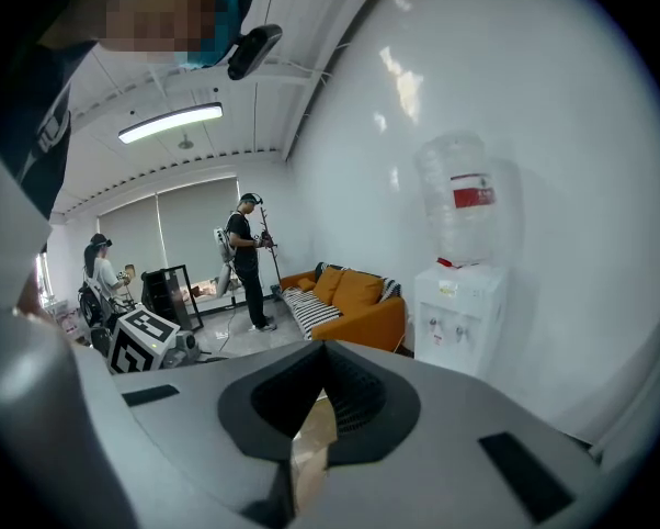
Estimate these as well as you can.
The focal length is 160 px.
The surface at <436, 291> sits 52.3 centimeters from the camera.
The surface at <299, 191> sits 268.4 centimeters from the camera.
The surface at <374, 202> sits 116.1 centimeters from the camera.
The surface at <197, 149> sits 192.8 centimeters from the camera.
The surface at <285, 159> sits 286.3 centimeters from the camera.
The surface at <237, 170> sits 262.9 centimeters from the camera.
